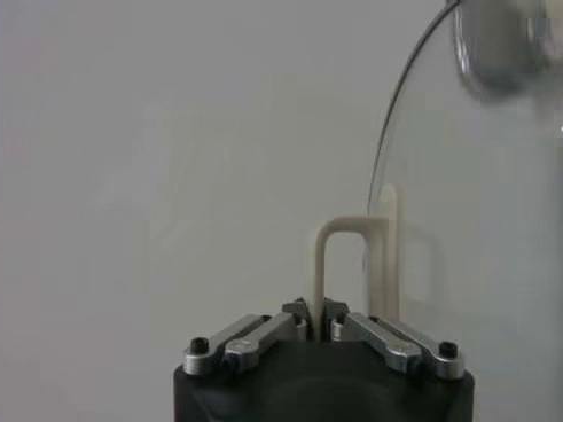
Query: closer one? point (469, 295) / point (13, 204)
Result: Point (469, 295)
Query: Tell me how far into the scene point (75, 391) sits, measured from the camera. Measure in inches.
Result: 22.7 inches
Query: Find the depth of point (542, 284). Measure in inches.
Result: 18.7 inches
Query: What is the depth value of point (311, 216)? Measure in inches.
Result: 21.8 inches
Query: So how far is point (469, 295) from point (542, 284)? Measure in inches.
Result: 3.6 inches
